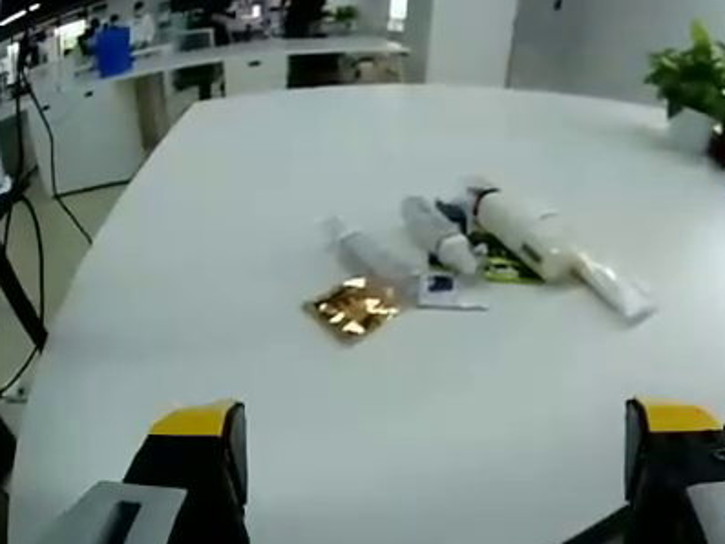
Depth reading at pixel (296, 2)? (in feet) Approx. 11.0 feet
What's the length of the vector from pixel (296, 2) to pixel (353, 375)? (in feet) Approx. 14.1 feet
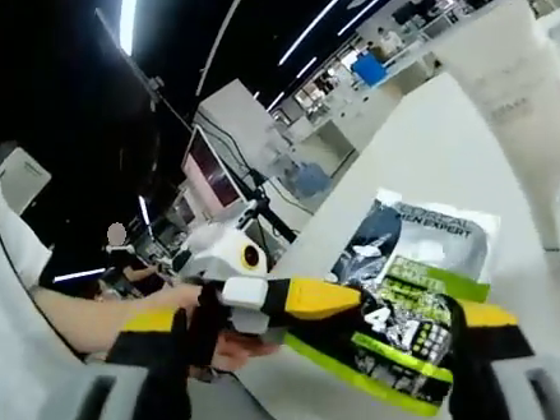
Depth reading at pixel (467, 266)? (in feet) Approx. 0.4 feet
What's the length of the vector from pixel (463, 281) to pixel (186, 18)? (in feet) Approx. 11.1 feet
